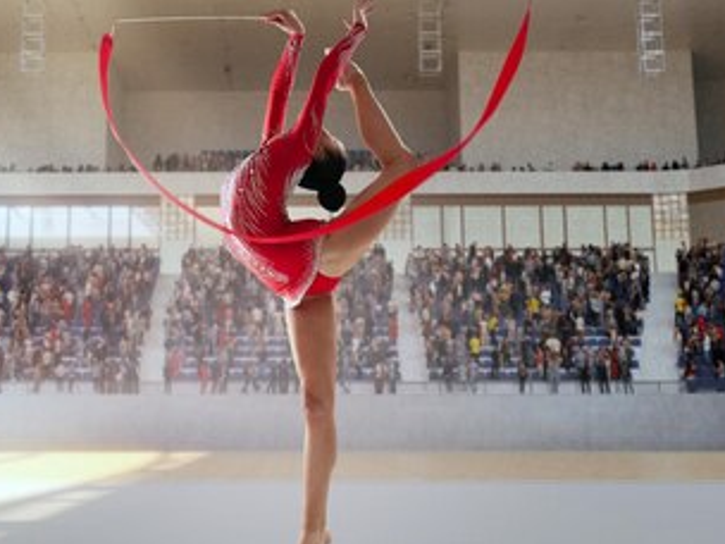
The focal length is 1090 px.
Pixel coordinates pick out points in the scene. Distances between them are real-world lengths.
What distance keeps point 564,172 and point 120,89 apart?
13045 millimetres

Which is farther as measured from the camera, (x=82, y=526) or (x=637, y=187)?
(x=637, y=187)

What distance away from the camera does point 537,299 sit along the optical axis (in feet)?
74.5

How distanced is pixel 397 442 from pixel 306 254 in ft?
53.8

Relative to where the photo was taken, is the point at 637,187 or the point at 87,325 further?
the point at 637,187

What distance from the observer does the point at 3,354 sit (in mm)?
20142

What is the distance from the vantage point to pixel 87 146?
28571 millimetres

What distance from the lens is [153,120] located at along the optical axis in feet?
107

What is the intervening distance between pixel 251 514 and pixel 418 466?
22.3ft

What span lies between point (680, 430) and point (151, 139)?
60.7 ft

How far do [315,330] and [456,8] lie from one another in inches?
911

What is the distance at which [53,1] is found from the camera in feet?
80.2

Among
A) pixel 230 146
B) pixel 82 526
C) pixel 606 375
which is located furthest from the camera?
pixel 230 146

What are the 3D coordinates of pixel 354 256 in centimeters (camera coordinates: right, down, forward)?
(-3, -5, 354)

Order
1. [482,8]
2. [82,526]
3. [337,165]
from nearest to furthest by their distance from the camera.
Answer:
1. [337,165]
2. [82,526]
3. [482,8]

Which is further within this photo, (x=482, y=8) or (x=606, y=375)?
(x=482, y=8)

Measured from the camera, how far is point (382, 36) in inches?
1088

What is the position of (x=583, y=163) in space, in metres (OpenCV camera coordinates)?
(5.78, -2.88, 29.31)

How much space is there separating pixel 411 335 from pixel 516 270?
2.60m

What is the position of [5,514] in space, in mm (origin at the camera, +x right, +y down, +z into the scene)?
(-1841, 1252, 5520)

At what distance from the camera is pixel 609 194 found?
28383 mm

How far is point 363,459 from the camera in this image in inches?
578

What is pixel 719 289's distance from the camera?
76.0 ft
